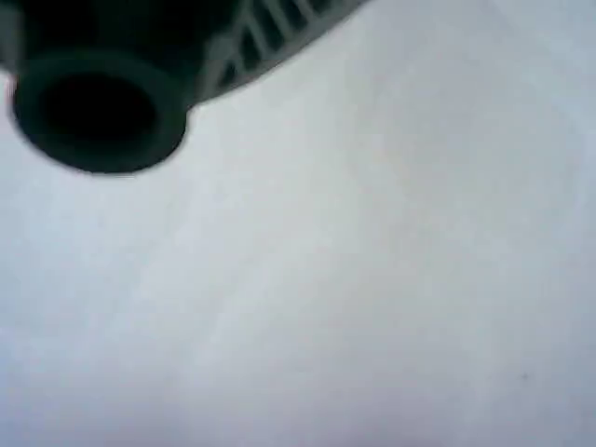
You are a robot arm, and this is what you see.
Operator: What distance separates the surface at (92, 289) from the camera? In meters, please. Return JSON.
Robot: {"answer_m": 0.221}
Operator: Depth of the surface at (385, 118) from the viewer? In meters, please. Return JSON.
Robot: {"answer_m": 0.191}
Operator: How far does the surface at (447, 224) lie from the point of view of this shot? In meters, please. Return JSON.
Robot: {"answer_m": 0.209}
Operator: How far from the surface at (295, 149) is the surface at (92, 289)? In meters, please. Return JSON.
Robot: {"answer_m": 0.130}
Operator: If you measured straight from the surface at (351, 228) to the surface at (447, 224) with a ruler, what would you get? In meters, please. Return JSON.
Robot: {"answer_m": 0.048}
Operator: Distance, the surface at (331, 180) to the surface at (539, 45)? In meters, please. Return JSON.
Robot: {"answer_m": 0.106}
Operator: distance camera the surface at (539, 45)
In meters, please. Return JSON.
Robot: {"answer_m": 0.181}
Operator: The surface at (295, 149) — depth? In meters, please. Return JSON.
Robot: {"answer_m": 0.196}
